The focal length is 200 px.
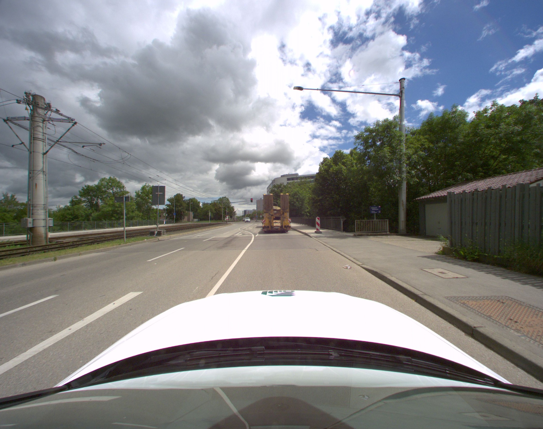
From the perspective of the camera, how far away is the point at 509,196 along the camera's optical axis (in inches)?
195

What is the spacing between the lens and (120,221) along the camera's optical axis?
3845 centimetres

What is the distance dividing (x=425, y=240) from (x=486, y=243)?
18.9 feet

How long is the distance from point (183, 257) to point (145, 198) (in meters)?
46.8

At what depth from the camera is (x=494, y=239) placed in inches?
205

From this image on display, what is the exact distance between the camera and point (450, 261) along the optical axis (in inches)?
222

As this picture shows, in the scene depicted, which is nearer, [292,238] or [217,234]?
[292,238]

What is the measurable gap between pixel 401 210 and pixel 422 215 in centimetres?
127

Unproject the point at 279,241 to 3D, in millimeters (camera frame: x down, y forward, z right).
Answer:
(1652, 12228, 271)

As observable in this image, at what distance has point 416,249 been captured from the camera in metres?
7.84

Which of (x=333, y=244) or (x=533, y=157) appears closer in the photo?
(x=333, y=244)

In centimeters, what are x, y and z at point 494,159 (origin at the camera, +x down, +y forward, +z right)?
(-398, 1516, 1638)

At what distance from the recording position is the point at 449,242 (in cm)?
671

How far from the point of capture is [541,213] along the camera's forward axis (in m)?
4.31

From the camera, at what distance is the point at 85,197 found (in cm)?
4650

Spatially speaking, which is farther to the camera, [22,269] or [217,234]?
[217,234]

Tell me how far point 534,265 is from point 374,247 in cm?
455

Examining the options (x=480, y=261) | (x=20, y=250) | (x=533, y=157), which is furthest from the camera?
(x=533, y=157)

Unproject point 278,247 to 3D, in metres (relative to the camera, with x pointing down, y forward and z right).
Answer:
(1.64, 9.79, 0.17)

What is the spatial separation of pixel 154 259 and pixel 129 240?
23.7 feet

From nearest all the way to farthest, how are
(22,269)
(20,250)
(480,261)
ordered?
(480,261)
(22,269)
(20,250)

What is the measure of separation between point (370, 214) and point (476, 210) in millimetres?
11511

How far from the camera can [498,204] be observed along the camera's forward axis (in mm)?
5232
